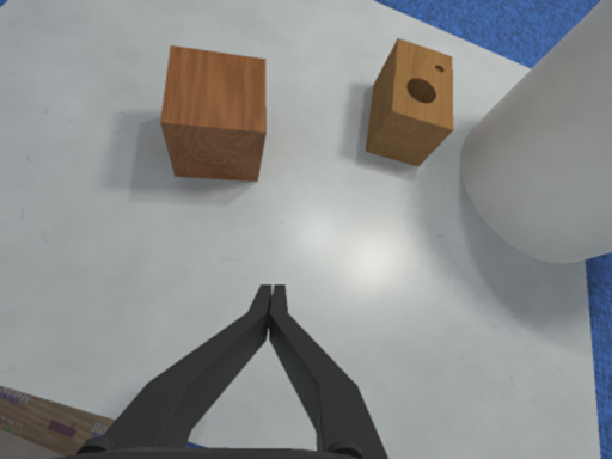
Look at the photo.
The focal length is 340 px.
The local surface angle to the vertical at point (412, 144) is 0°.
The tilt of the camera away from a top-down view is 25°.
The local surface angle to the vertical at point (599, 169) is 0°.
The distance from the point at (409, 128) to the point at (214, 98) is 14 cm.
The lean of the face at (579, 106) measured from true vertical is 0°.
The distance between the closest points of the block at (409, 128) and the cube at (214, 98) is 9 cm.
